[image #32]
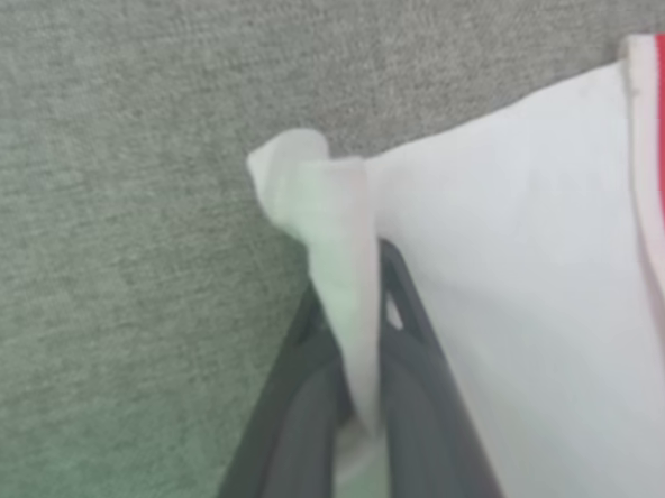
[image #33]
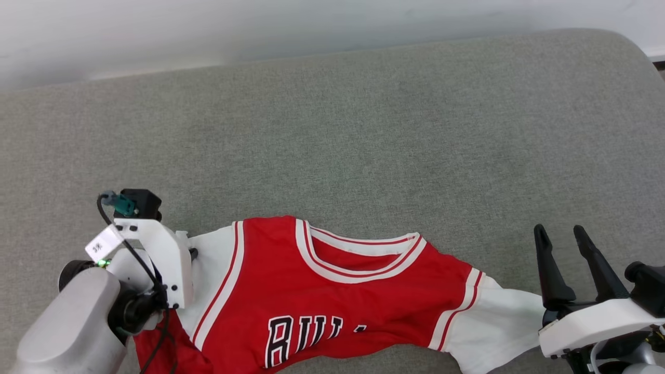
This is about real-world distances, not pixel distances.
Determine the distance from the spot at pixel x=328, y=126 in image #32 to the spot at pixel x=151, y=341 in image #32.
Approximately 4.7 centimeters.

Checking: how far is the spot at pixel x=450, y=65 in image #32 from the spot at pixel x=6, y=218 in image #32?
Approximately 7.9 centimeters.

